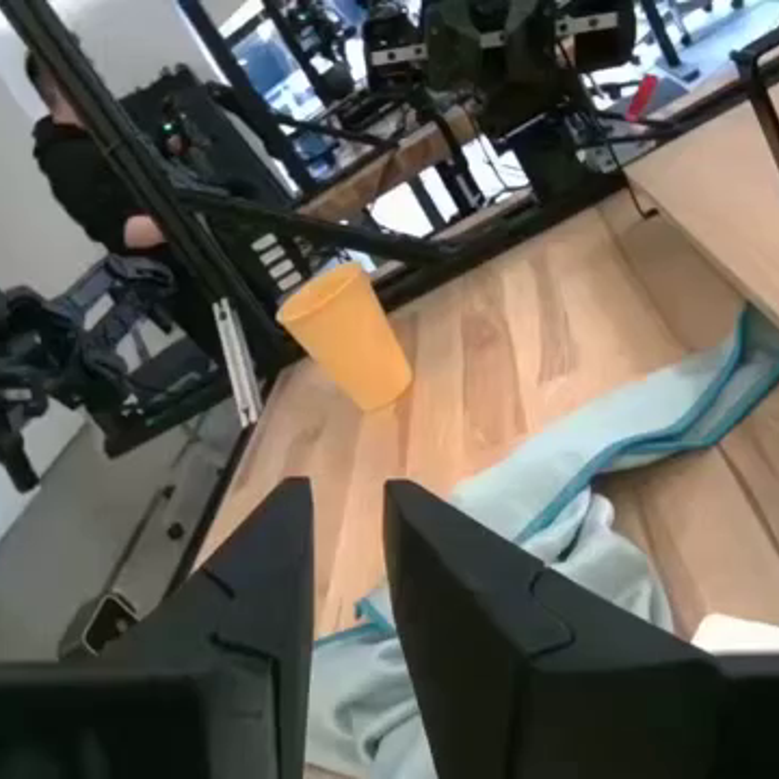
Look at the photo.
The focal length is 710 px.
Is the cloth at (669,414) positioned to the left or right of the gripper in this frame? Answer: Right
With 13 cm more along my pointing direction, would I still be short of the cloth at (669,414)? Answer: Yes
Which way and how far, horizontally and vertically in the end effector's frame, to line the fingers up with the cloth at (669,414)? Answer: 17.3 cm right, 7.9 cm down
